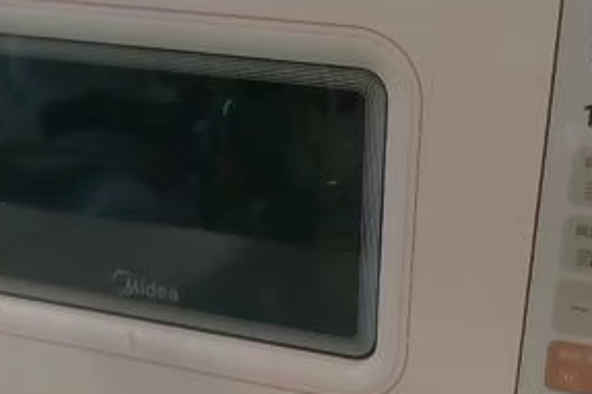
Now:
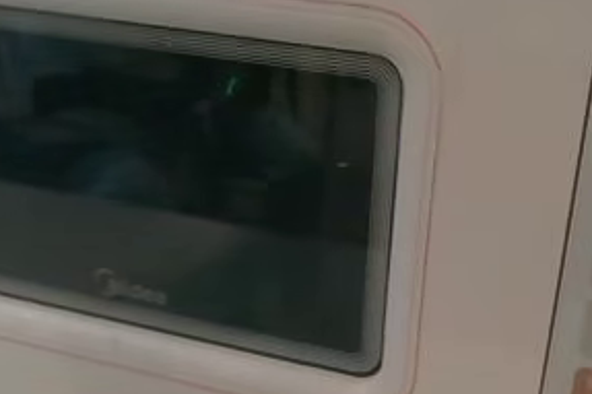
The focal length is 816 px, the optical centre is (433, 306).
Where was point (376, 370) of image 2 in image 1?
[371, 352]
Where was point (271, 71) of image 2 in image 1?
[268, 87]
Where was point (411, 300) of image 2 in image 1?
[400, 286]
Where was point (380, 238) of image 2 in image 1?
[371, 232]
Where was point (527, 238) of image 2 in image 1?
[501, 226]
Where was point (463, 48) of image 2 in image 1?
[438, 61]
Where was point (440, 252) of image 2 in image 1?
[425, 242]
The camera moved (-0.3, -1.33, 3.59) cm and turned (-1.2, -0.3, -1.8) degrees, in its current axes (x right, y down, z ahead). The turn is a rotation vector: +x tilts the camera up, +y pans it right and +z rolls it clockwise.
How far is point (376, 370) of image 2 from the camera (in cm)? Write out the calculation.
Same point in image 1: (371, 352)
Lens distortion: small
With the camera's turn undone = (371, 352) rotated by (1.2, 0.3, 1.8) degrees = (374, 333)
Shift in y = 333 − 370 = -37 px
Pixels from centre = 333 − 306 = 27 px
Depth = (focal length × move down − pixels from centre × move ahead) / shift = (816 × (-1.33) − 27 × 3.59) / (-37) = (-1085.28 − 96.93) / (-37) = -1182.21 / (-37) = 32.0 cm
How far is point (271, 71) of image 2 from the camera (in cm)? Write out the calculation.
Same point in image 1: (268, 87)
Lens distortion: small
With the camera's turn undone = (268, 87) rotated by (1.2, 0.3, 1.8) degrees = (279, 64)
Shift in x = 279 − 271 = 8 px, too small to triangulate
Estimated depth ≈ 29.1 cm
